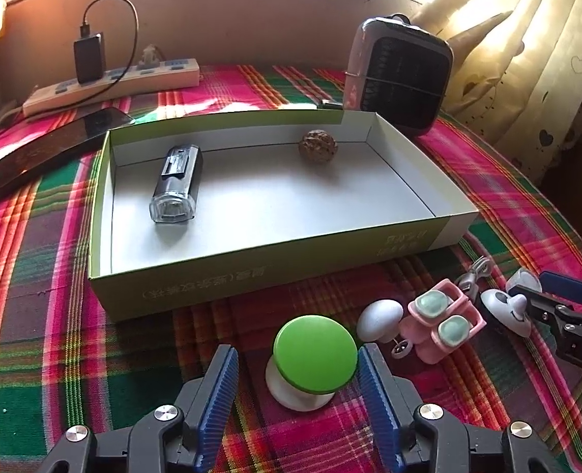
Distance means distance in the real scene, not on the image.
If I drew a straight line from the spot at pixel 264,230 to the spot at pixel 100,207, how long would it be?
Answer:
roughly 10.1 centimetres
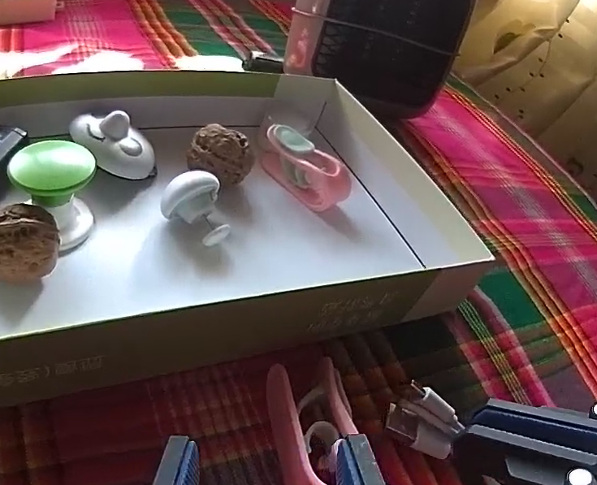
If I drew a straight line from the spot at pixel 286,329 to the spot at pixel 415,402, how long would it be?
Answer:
roughly 5.1 centimetres
